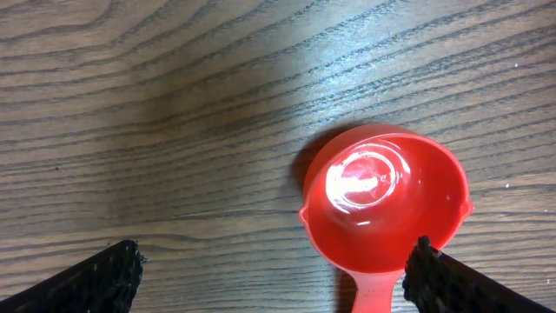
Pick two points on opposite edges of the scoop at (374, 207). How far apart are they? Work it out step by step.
Physical span ≈ 6.3 cm
Endpoints: (329, 261), (431, 140)
Span in the image = sqrt((431 - 329)^2 + (261 - 140)^2) = 158 px
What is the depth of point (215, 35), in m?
0.124
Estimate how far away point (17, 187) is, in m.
0.142
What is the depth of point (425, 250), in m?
0.090
